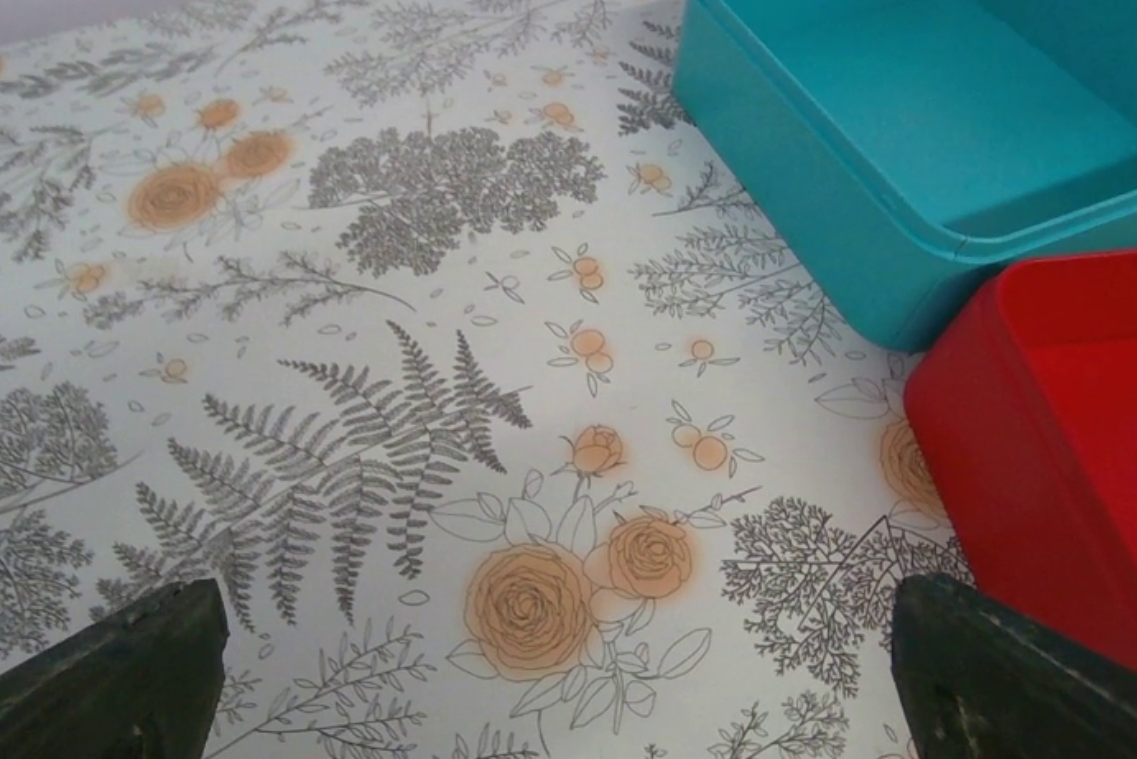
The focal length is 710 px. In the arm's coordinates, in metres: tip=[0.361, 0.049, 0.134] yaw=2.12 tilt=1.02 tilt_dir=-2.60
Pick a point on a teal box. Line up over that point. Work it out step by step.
Teal box: at (966, 121)
Where the gripper would land: (560, 728)
Gap right in the image ≈ 0.195 m
Gap up in the image ≈ 0.250 m
Image right, in the arm's axes = (cos(yaw), sin(yaw)) = (cos(2.12), sin(2.12)) = (-0.522, 0.853)
Image up, in the arm's axes = (-sin(yaw), cos(yaw)) = (-0.853, -0.522)
Move = gap right · image right + gap up · image up = 0.195 · (-0.522, 0.853) + 0.250 · (-0.853, -0.522) = (-0.315, 0.036) m
Goal = tip + move = (0.361, 0.049) + (-0.315, 0.036) = (0.046, 0.085) m
Distance to move = √((-0.315)² + 0.036²) = 0.317 m
Already lined up (within 0.02 m)? 0.317 ≥ 0.02, so no
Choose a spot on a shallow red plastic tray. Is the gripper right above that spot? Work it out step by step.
Shallow red plastic tray: at (1073, 381)
Where the gripper would land: (560, 728)
Gap right in the image ≈ 0.188 m
Gap up in the image ≈ 0.109 m
Image right, in the arm's axes = (cos(yaw), sin(yaw)) = (cos(2.12), sin(2.12)) = (-0.522, 0.853)
Image up, in the arm's axes = (-sin(yaw), cos(yaw)) = (-0.853, -0.522)
Move = gap right · image right + gap up · image up = 0.188 · (-0.522, 0.853) + 0.109 · (-0.853, -0.522) = (-0.191, 0.103) m
Goal = tip + move = (0.361, 0.049) + (-0.191, 0.103) = (0.170, 0.152) m
Distance to move = √((-0.191)² + 0.103²) = 0.217 m
Lined up (within 0.02 m)? 0.217 ≥ 0.02, so no
